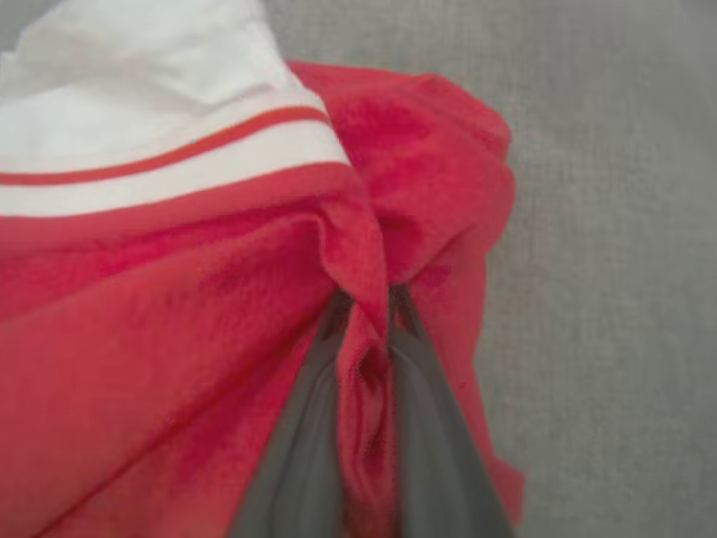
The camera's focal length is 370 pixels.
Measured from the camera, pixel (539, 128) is fifteen centimetres away.
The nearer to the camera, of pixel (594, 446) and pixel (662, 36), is pixel (594, 446).
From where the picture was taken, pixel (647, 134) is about sixteen centimetres away.
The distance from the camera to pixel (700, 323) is twelve centimetres.
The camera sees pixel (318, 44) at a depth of seventeen centimetres.
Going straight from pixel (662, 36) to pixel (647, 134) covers eight centimetres.
